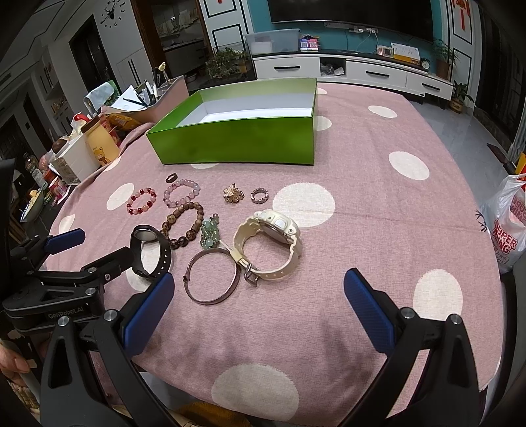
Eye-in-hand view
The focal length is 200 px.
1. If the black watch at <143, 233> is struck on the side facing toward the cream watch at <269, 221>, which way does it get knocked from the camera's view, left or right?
left
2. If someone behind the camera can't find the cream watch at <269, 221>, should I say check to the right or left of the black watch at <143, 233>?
right
